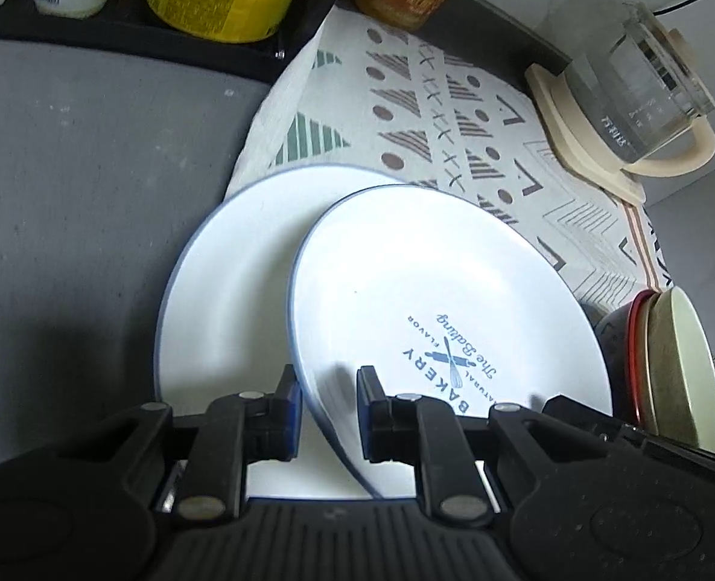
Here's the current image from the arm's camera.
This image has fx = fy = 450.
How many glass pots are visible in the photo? One glass pot.
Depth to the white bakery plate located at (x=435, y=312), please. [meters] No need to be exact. 0.21 metres
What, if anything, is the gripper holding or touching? The gripper has the rim of a white plate with a blue edge between its fingers.
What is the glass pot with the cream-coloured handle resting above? It is above a cream-coloured base on the patterned cloth.
